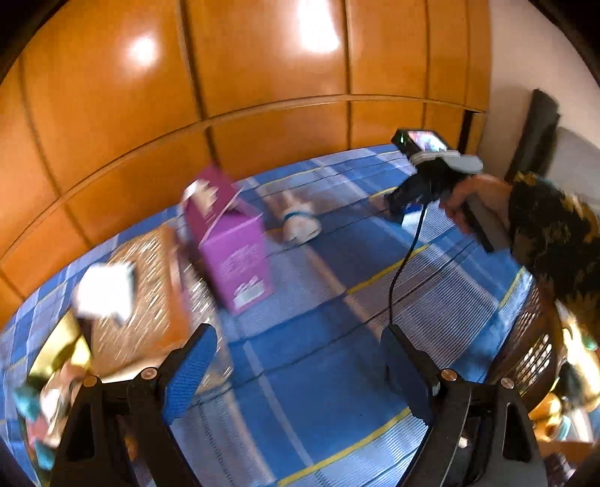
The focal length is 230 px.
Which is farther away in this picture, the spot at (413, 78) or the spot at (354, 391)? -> spot at (413, 78)
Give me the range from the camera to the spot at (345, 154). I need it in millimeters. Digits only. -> 585
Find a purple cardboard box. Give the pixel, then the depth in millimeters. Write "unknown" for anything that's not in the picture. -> (232, 247), 206 mm
